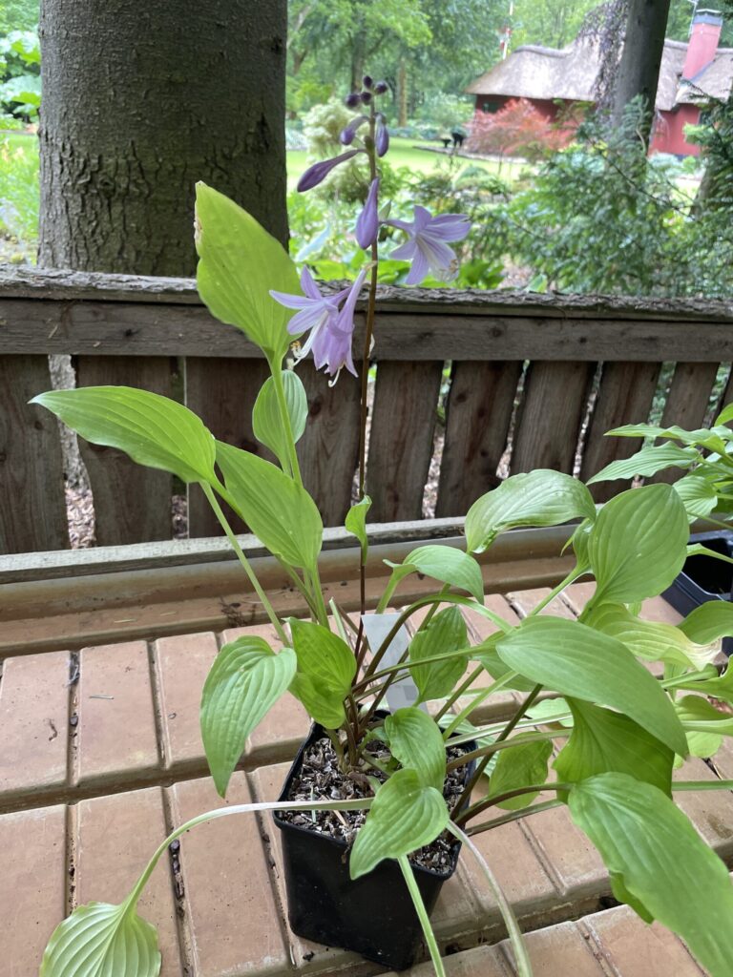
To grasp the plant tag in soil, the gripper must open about 0.02m.
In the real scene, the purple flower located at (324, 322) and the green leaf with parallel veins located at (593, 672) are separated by 0.24m, point to point.
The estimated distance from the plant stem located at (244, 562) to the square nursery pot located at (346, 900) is 0.23m.
